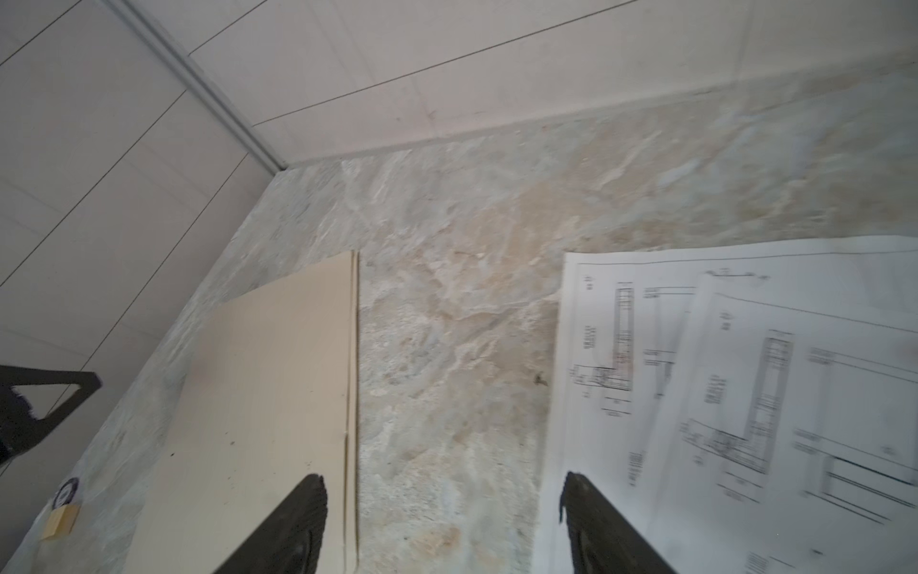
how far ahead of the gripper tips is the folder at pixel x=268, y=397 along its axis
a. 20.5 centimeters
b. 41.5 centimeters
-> a.
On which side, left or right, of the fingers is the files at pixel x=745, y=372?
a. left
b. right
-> b.
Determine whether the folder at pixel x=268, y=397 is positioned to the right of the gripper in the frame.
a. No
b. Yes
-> a.
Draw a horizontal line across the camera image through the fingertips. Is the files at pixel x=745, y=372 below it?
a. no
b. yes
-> a.
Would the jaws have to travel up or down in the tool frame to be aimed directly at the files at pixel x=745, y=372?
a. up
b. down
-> b.
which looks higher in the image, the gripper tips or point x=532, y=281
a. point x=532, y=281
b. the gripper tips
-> a.
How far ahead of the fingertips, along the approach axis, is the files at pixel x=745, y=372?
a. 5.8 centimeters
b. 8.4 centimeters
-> b.
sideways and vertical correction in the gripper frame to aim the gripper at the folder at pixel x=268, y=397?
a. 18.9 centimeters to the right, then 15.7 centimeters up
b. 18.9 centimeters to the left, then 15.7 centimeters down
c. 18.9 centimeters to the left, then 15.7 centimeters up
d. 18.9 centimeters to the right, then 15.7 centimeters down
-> b.
